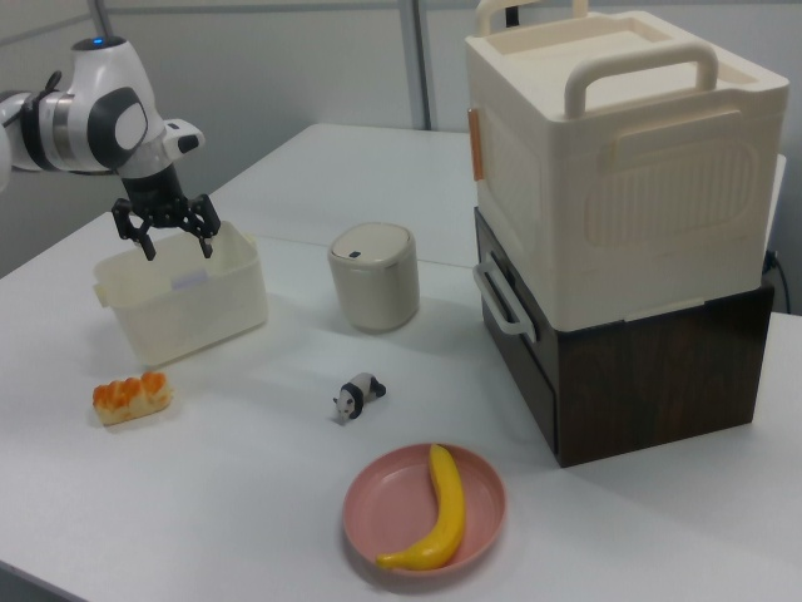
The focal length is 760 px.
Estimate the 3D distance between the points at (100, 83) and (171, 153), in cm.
15.2
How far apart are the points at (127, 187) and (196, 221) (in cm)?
11.7
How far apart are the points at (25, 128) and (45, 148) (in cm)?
3.2
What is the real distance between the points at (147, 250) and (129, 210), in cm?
7.3
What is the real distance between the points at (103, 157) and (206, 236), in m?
0.255
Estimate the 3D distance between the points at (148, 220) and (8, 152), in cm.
39.1
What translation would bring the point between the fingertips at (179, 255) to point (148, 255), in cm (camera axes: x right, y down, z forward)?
-4.6, 0.1, -1.1
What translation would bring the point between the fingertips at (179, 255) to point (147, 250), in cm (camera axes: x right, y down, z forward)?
-4.6, -0.7, -1.6
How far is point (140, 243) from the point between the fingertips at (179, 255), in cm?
6.0
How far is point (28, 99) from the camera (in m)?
0.932
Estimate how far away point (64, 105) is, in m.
0.914
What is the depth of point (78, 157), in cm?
92.4
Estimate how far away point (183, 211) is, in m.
1.126
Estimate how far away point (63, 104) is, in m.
0.915
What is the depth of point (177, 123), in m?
1.099
